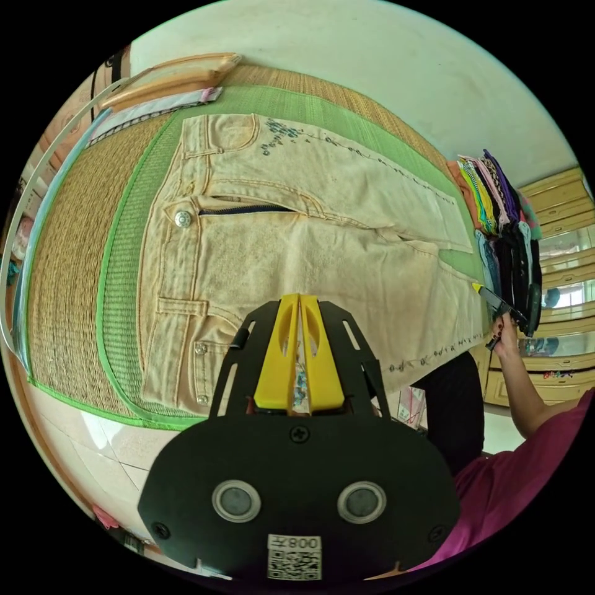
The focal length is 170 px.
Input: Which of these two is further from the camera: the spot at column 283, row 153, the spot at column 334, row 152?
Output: the spot at column 334, row 152
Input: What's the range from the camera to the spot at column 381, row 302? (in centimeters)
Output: about 37.2 cm
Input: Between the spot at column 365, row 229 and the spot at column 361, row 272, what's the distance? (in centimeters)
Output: about 10.5 cm
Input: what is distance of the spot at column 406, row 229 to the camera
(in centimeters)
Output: about 42.5 cm
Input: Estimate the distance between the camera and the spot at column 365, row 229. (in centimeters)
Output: about 36.4 cm
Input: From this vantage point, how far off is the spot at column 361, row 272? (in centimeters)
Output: about 35.6 cm
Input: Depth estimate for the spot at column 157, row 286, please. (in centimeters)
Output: about 22.7 cm
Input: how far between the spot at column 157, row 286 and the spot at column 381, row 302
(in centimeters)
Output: about 44.3 cm
